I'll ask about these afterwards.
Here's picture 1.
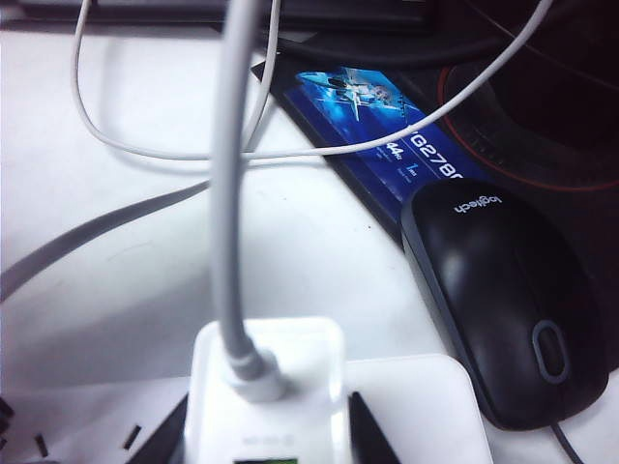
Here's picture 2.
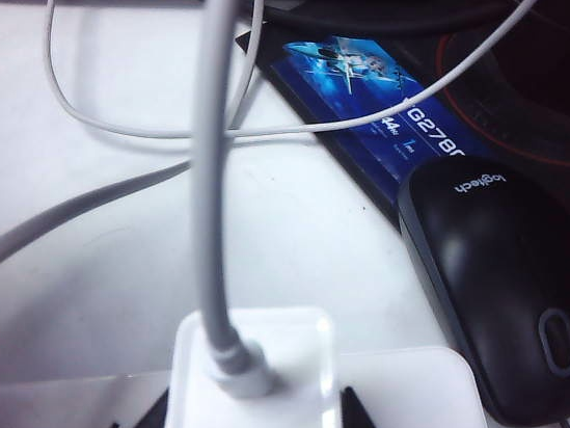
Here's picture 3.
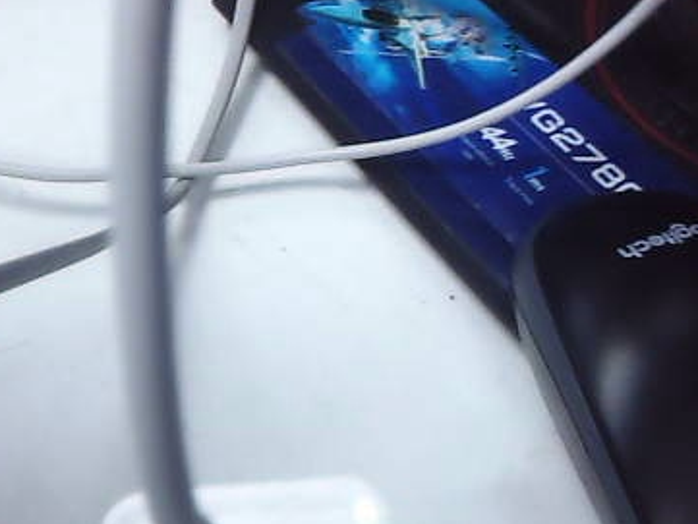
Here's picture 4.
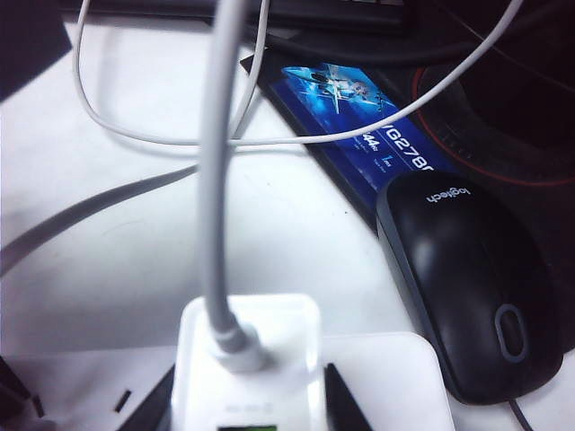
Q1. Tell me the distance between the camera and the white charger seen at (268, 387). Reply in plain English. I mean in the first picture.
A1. 83 mm, roughly.

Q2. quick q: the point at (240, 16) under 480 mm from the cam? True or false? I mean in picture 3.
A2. True

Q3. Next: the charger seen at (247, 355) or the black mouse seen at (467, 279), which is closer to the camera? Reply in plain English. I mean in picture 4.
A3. The charger is nearer the lens.

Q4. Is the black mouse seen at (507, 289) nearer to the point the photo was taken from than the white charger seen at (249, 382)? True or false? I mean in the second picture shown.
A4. False

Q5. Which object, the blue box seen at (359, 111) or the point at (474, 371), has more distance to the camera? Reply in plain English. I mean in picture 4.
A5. The blue box seen at (359, 111) sits farther back.

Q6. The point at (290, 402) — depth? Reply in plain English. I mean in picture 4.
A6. It's roughly 86 mm from the lens.

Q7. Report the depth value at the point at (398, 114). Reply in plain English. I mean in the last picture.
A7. Around 204 mm.

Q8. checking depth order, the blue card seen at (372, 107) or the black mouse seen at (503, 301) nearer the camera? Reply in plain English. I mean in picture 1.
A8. The black mouse, it seems.

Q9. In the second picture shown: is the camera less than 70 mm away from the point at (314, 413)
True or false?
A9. False

